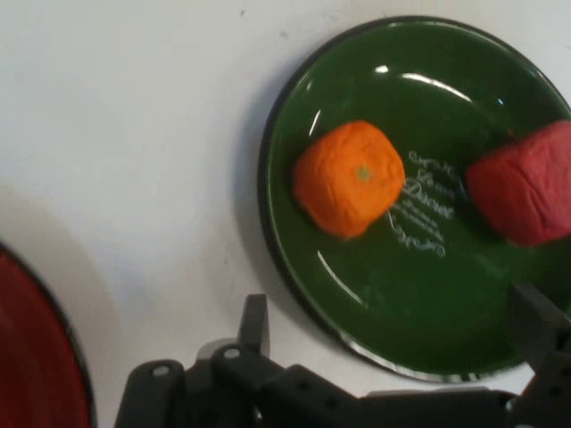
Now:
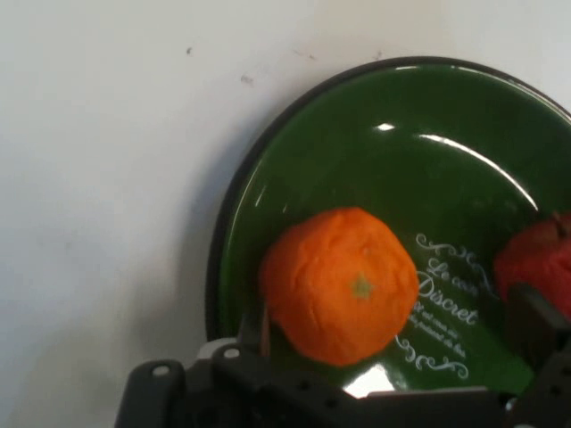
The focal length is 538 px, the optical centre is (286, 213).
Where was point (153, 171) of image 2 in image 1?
[217, 99]
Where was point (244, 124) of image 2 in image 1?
[282, 67]
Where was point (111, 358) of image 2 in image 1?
[191, 225]
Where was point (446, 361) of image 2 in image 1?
[428, 242]
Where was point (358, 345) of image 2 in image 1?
[360, 211]
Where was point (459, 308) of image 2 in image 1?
[439, 205]
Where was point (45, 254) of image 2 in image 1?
[146, 153]
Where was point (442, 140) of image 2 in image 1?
[432, 82]
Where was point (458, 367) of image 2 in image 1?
[437, 247]
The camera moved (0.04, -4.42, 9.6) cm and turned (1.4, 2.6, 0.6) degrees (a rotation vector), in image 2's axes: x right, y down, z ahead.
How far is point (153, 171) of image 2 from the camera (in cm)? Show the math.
Match in image 1: (217, 99)
Lens distortion: small
With the camera's turn undone = (217, 99) rotated by (-1.4, -2.6, -0.6) degrees = (191, 113)
Shift in y = 113 - 171 = -58 px
Pixels from centre = 113 - 213 = -100 px
Depth = (focal length * move down - pixels from centre * move ahead) / shift = (538 * (-4.42) - (-100) * 9.6) / (-58) = (-2377.96 - (-960)) / (-58) = -1417.96 / (-58) = 24.4 cm
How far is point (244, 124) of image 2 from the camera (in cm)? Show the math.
Match in image 1: (282, 67)
Lens distortion: small
With the camera's turn undone = (282, 67) rotated by (-1.4, -2.6, -0.6) degrees = (256, 81)
Shift in y = 81 - 124 = -43 px
Pixels from centre = 81 - 213 = -132 px
Depth = (focal length * move down - pixels from centre * move ahead) / shift = (538 * (-4.42) - (-132) * 9.6) / (-43) = (-2377.96 - (-1267.2)) / (-43) = -1110.76 / (-43) = 25.8 cm
